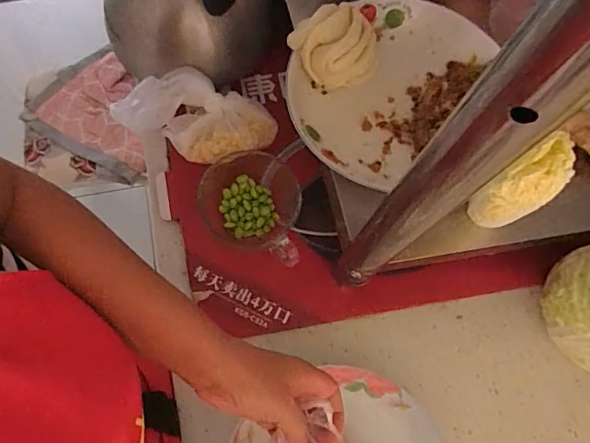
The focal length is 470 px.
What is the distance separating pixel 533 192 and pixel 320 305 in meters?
0.240

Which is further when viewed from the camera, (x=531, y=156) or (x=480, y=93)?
(x=531, y=156)

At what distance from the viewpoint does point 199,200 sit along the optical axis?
0.523m

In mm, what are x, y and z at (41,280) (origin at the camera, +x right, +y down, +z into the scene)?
(-159, 37, 274)

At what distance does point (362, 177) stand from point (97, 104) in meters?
0.624

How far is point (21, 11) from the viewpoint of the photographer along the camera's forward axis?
4.530ft

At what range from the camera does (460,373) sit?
1.729 ft

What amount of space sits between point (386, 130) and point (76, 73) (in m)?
0.668

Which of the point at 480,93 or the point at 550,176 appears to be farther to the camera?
the point at 550,176

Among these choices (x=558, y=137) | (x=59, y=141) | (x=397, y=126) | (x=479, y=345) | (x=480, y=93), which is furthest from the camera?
(x=59, y=141)

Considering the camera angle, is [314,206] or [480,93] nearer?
[480,93]

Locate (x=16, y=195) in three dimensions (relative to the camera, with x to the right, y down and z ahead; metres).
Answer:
(-0.199, -0.019, 0.308)

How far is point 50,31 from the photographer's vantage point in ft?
4.734

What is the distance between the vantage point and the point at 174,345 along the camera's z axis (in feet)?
1.060

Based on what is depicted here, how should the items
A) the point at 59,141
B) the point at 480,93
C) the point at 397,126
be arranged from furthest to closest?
the point at 59,141 > the point at 397,126 > the point at 480,93

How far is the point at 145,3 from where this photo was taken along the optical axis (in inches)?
19.15

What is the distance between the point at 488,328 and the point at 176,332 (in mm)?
365

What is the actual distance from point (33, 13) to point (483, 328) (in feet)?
5.101

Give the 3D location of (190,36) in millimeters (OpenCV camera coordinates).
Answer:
(-118, -205, 504)

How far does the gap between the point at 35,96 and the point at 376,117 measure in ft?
2.316

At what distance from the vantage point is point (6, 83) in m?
1.520

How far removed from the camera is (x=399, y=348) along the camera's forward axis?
524 mm

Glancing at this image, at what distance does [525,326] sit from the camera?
1.792ft
